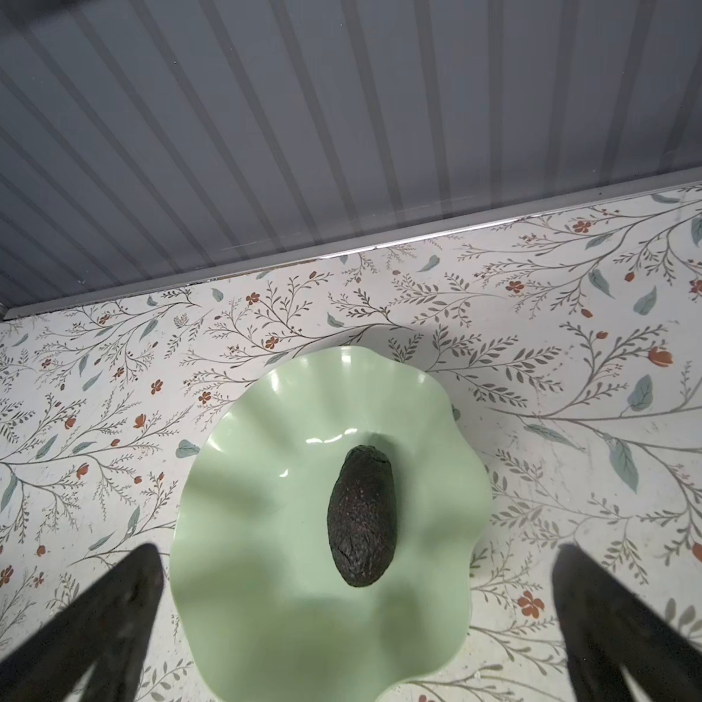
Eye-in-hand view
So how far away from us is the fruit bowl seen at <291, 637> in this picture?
The fruit bowl seen at <291, 637> sits 10.6 in from the camera.

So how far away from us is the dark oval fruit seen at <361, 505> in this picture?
The dark oval fruit seen at <361, 505> sits 10.7 in from the camera.

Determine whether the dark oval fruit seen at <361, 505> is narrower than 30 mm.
No

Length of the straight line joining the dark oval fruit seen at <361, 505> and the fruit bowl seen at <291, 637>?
Straight-line distance, the dark oval fruit seen at <361, 505> to the fruit bowl seen at <291, 637>: 3.7 in.

